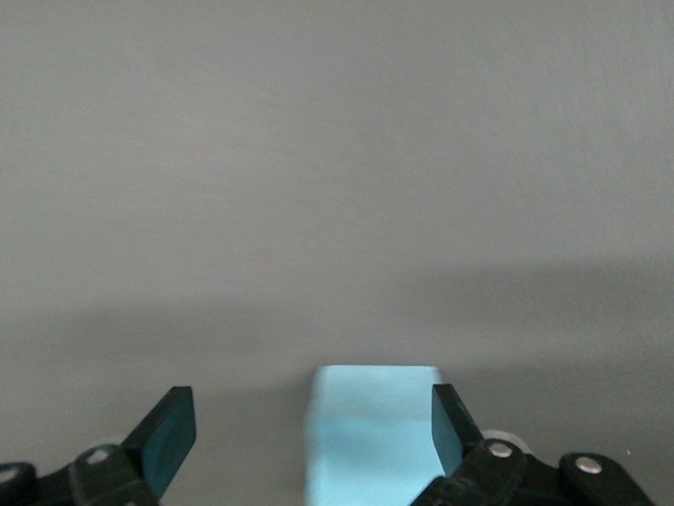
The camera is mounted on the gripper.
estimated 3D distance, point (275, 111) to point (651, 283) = 9 inches
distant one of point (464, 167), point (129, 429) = point (129, 429)
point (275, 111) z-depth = 9 inches
